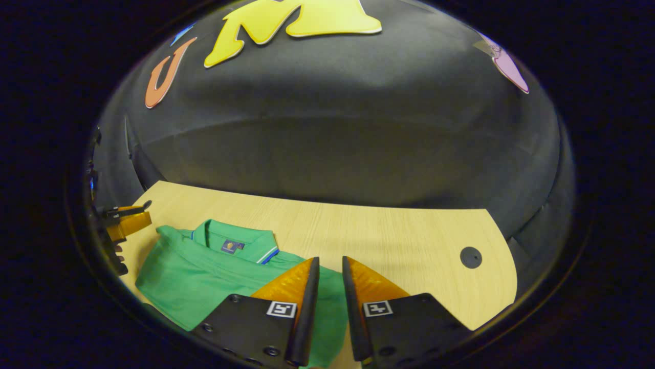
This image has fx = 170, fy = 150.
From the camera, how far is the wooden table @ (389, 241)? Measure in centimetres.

23.7 cm

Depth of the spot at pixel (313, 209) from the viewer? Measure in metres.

0.307 m

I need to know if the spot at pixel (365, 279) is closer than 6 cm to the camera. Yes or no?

no

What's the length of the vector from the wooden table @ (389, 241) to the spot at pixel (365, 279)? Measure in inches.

6.2 in

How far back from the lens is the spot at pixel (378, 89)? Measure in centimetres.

18.3 cm

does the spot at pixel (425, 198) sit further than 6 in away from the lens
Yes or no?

yes

